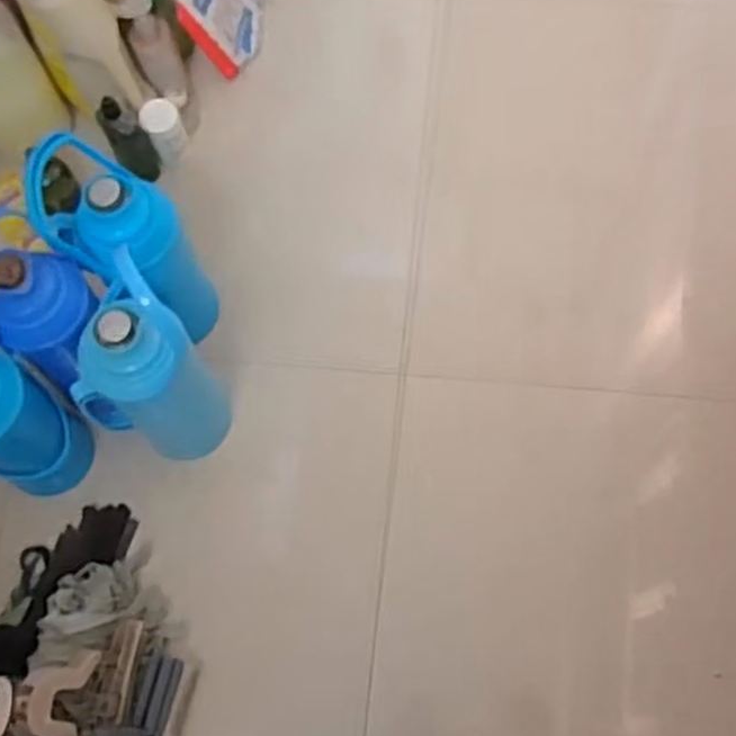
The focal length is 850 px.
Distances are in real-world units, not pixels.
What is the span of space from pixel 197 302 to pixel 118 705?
634 millimetres

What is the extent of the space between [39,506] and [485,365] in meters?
0.79

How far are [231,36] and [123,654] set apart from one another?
109.0 centimetres

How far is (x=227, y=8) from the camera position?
162.6 centimetres

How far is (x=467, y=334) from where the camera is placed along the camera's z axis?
1.50 meters

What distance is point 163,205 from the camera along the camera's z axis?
50.42 inches

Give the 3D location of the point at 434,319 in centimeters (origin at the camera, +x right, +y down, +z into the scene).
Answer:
(11.6, -7.0, 149.7)

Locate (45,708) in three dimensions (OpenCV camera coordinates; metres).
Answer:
(-0.435, 0.464, 1.098)

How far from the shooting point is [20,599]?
132.7cm

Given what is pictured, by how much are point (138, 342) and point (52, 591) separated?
483 mm

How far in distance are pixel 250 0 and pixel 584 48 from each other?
3.118 ft

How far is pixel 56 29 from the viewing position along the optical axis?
144.2 centimetres

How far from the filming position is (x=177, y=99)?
160.0 cm

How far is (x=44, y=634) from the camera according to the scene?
1226 mm

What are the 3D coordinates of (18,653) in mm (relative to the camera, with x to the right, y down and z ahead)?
(-545, 451, 1284)

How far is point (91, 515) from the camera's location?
140.2 centimetres

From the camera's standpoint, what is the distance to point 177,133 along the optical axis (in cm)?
158.5
